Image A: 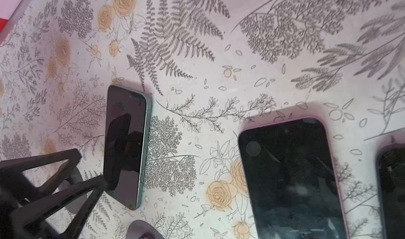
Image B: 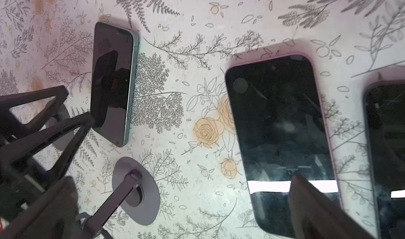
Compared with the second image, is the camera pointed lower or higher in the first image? higher
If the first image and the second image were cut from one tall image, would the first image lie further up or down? up
